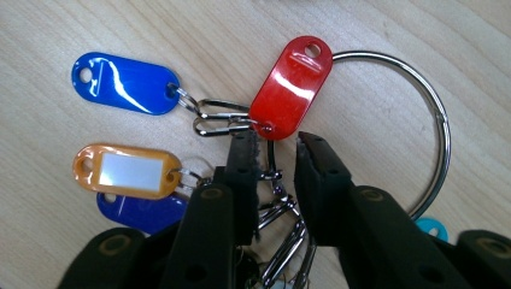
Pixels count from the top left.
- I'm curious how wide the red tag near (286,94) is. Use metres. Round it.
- ~0.02 metres
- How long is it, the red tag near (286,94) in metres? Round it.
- ~0.05 metres
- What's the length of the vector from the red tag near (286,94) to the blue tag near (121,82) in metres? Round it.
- ~0.07 metres
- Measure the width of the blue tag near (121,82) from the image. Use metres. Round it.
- ~0.02 metres
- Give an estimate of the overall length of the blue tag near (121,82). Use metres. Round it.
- ~0.05 metres
